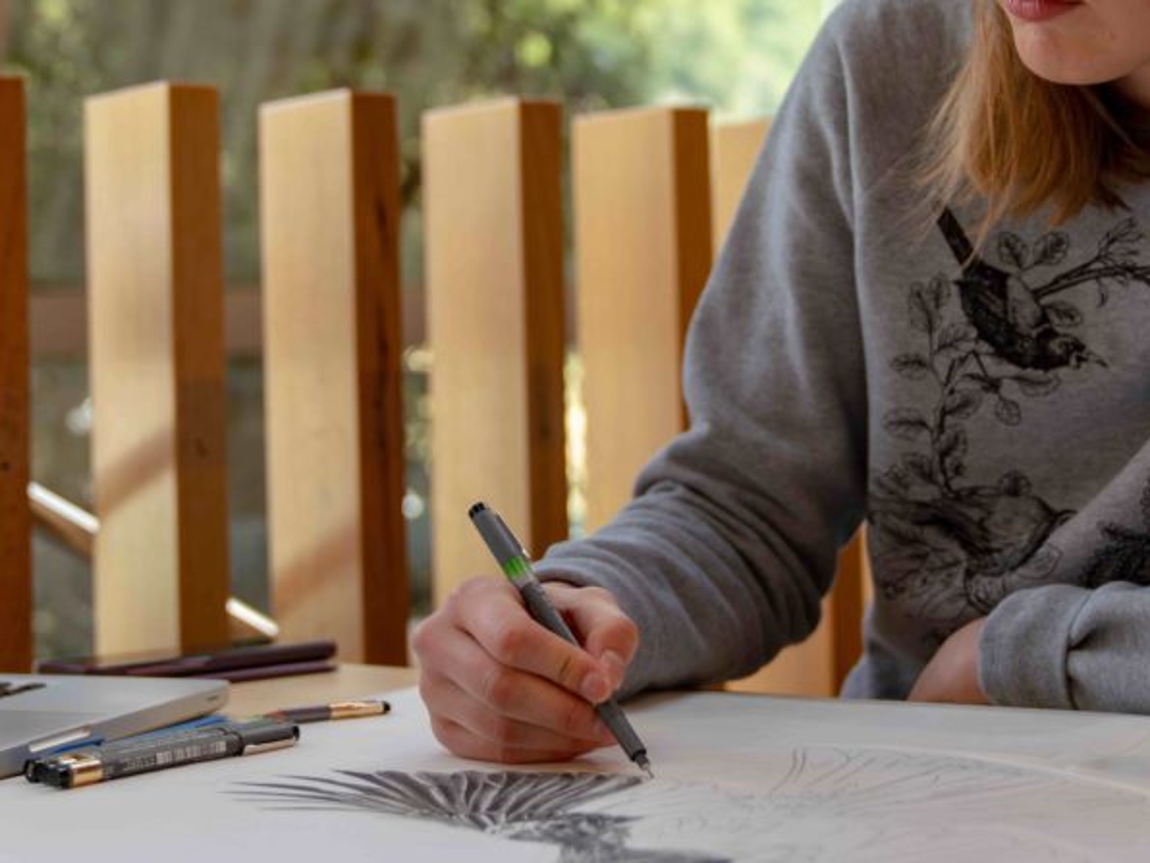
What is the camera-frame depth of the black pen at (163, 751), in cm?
107.3
